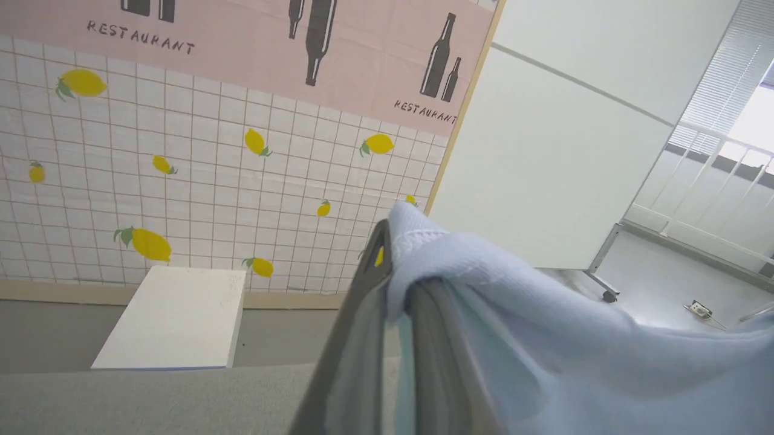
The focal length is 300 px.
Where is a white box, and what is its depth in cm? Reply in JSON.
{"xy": [176, 319], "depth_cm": 61.8}
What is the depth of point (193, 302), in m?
0.67
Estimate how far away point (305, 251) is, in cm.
83.1
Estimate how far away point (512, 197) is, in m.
1.21
